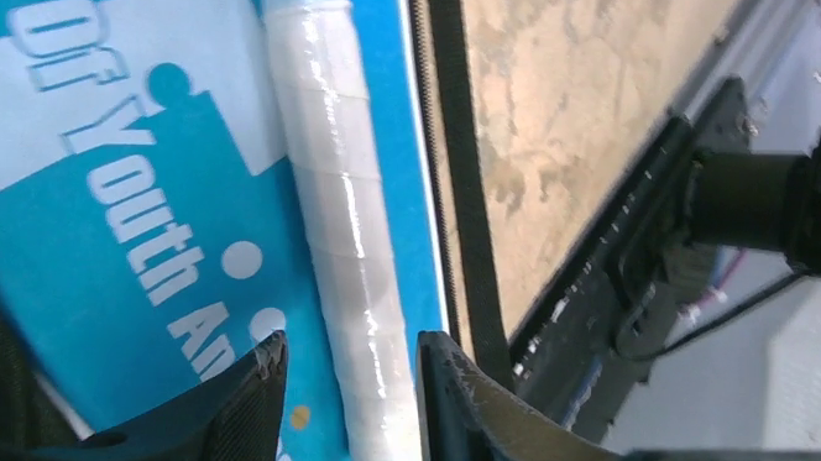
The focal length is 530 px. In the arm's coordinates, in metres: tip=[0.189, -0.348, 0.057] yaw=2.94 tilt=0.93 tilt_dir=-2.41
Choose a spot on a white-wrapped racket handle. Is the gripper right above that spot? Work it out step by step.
White-wrapped racket handle: at (312, 37)
Going straight down, the gripper lands at: (300, 318)
Gap right in the picture: about -0.008 m (measured in the arm's xy plane; from this camera angle, the point appears right of the landing spot)
Gap up in the picture: about 0.083 m
Picture right, in the arm's axes = (cos(yaw), sin(yaw)) = (cos(2.94), sin(2.94)) = (-0.980, 0.200)
Picture up, in the arm's axes = (-sin(yaw), cos(yaw)) = (-0.200, -0.980)
Move = gap right * picture right + gap up * picture up = -0.008 * (-0.980, 0.200) + 0.083 * (-0.200, -0.980) = (-0.009, -0.083) m
New position = tip + move = (0.189, -0.348) + (-0.009, -0.083) = (0.180, -0.431) m
Length of the move = sqrt((-0.009)^2 + (-0.083)^2) = 0.083 m
Lined up (within 0.02 m)? 0.083 >= 0.02, so no
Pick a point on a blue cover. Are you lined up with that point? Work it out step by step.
Blue cover: at (64, 66)
Going straight down, the gripper lands at: (300, 318)
Gap right in the picture: about -0.064 m
Gap up in the picture: about 0.072 m
Picture right, in the arm's axes = (cos(yaw), sin(yaw)) = (cos(2.94), sin(2.94)) = (-0.980, 0.200)
Picture up, in the arm's axes = (-sin(yaw), cos(yaw)) = (-0.200, -0.980)
Move = gap right * picture right + gap up * picture up = -0.064 * (-0.980, 0.200) + 0.072 * (-0.200, -0.980) = (0.048, -0.083) m
New position = tip + move = (0.189, -0.348) + (0.048, -0.083) = (0.237, -0.431) m
Length of the move = sqrt(0.048^2 + (-0.083)^2) = 0.096 m
Lined up (within 0.02 m)? 0.096 >= 0.02, so no
